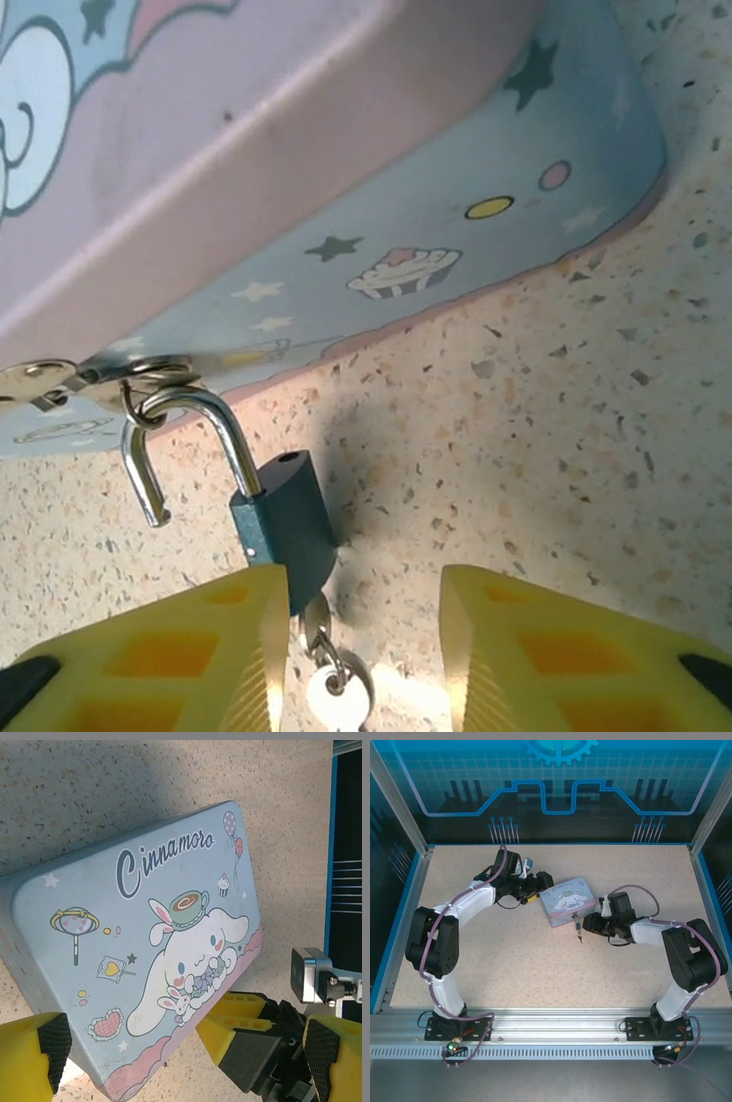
### Okay, the spot at pixel (378, 201) versus the key near (338, 694): which one's closer to the camera?
Options: the key near (338, 694) | the spot at pixel (378, 201)
the spot at pixel (378, 201)

### What depth would a depth sensor at the camera report for the spot at pixel (694, 40)?
Options: 0.053 metres | 0.094 metres
0.094 metres

### Looking at this photo, would you say the spot at pixel (482, 206) is nearer to the camera than the spot at pixel (332, 316)?
Options: No | Yes
Yes

